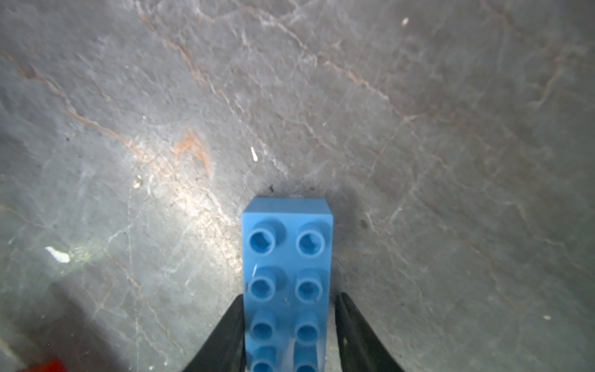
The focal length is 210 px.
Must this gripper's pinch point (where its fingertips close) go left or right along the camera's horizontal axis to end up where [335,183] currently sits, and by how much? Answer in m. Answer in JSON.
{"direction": "right", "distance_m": 0.018}

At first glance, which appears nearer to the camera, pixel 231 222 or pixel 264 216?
pixel 264 216

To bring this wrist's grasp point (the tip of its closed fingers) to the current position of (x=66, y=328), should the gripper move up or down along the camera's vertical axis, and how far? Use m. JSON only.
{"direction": "down", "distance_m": 0.018}

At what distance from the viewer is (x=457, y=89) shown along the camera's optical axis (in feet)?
0.258

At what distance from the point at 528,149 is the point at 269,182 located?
0.340ft

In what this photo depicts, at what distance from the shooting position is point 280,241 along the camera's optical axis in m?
0.073

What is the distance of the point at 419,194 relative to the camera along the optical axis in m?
0.087

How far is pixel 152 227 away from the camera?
9.4 centimetres

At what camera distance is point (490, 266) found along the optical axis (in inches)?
3.62

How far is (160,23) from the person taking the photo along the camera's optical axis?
3.07 inches

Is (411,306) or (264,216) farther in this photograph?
(411,306)

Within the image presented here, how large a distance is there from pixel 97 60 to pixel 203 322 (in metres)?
0.116

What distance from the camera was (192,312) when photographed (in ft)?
0.335

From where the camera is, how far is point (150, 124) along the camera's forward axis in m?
0.085

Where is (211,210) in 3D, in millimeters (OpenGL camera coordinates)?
(-35, -10, -92)

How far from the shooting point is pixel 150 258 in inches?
3.82

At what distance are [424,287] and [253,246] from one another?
0.081 m

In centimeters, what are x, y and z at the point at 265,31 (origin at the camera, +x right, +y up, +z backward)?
(-1.0, 5.3, -7.7)

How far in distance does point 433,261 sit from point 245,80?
0.107 m

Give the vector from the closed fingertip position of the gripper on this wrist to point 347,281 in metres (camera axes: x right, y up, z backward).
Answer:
(0.025, 0.010, -0.001)

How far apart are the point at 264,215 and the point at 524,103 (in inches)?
4.14

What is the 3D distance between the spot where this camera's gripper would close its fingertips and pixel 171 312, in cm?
6.1

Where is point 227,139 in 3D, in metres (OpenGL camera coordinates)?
(-0.026, 0.017, -0.085)

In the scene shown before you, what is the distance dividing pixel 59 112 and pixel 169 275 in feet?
0.258
